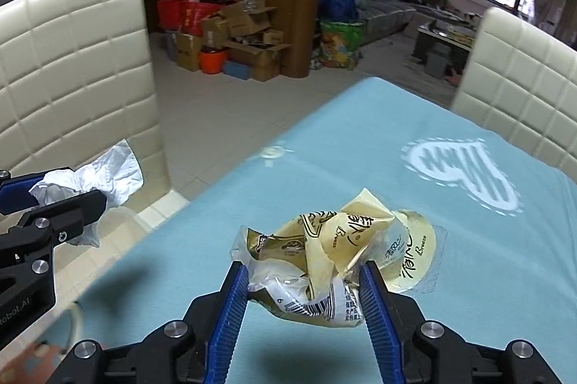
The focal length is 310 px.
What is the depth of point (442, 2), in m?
4.390
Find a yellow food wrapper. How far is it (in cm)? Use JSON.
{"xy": [304, 266], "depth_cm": 11.0}
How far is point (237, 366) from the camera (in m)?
0.177
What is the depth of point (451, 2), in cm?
433.8
